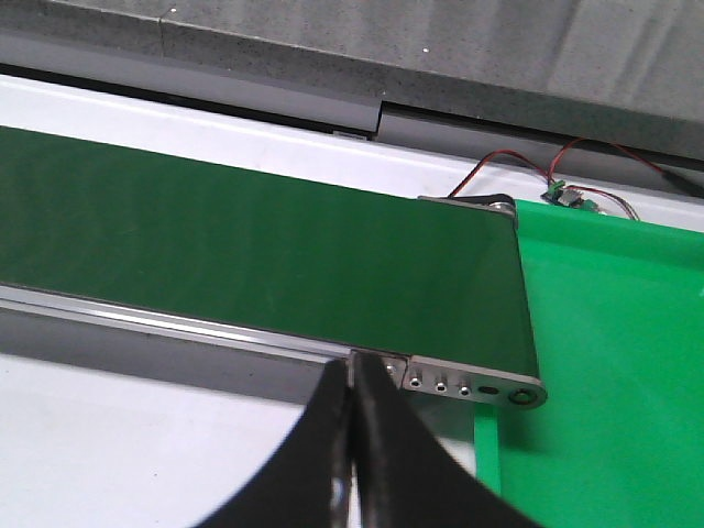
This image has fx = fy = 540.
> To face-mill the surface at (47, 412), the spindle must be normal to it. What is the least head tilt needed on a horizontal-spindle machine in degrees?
90 deg
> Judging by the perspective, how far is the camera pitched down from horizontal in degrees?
45 deg
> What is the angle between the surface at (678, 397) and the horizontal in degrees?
1 deg
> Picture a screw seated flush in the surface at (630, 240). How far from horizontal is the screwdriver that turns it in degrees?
14 deg
